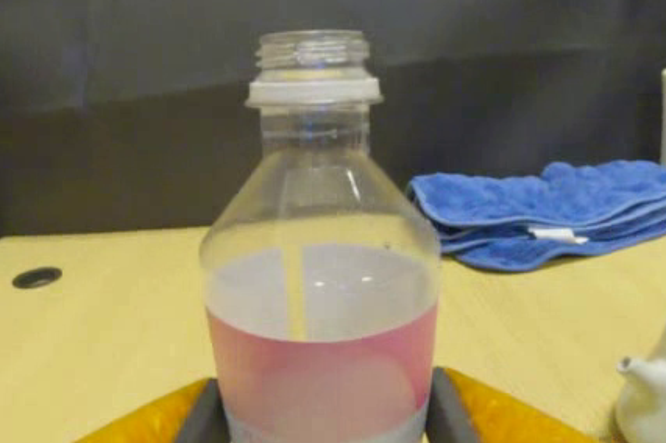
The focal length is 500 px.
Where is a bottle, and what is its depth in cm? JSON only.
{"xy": [322, 244], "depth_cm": 9.9}
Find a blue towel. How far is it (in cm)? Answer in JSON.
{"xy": [579, 212], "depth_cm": 41.0}
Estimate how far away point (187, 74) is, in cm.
51.3
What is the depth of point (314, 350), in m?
0.096
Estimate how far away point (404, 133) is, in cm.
53.2
